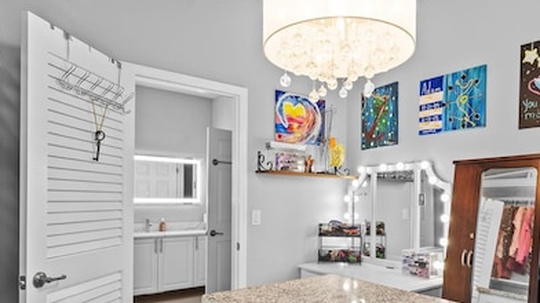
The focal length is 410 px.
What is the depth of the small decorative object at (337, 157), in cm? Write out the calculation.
Endpoints: (335, 137), (336, 172)
Actual size: about 31.0 cm
Size in pixels = sqrt((336 - 335)^2 + (172 - 137)^2) = 35 px
Distance from the camera = focal length * actual size / size in pixels = 410 * 31.0 / 35 = 363.1 cm
